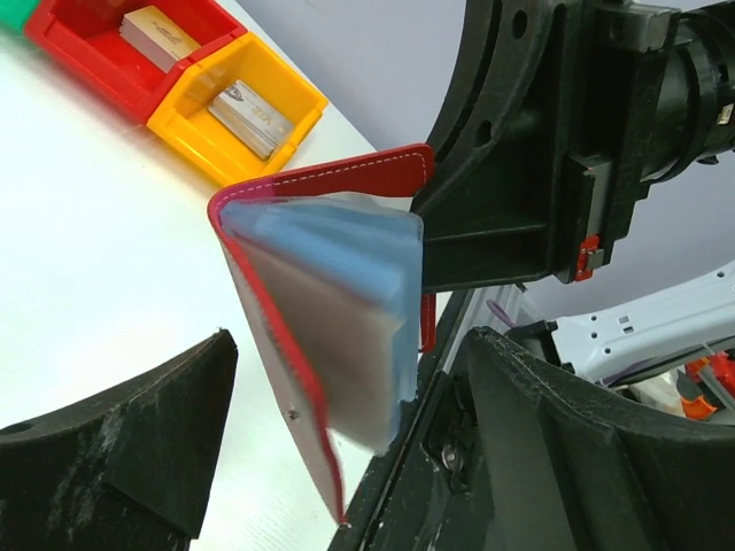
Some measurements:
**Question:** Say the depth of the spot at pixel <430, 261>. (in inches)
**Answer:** That's 7.2 in.

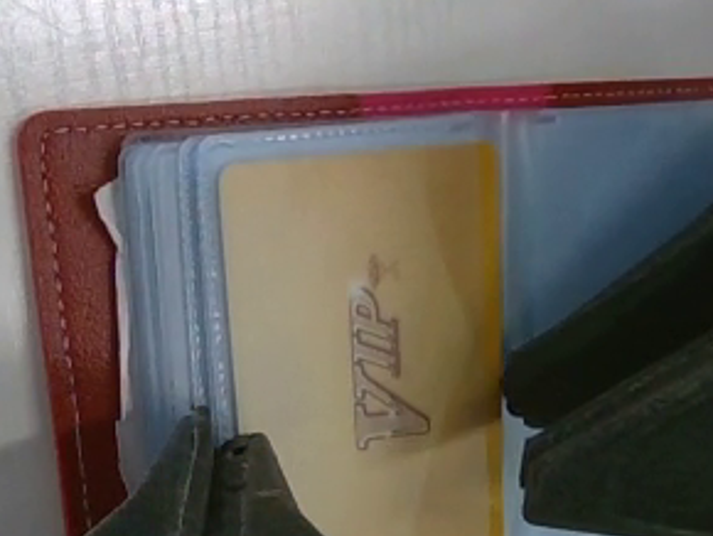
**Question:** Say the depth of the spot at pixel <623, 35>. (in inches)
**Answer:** That's 8.1 in.

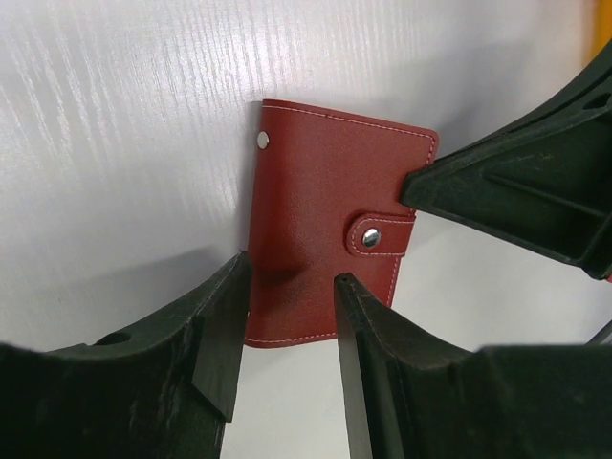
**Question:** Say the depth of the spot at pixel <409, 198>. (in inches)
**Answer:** That's 6.7 in.

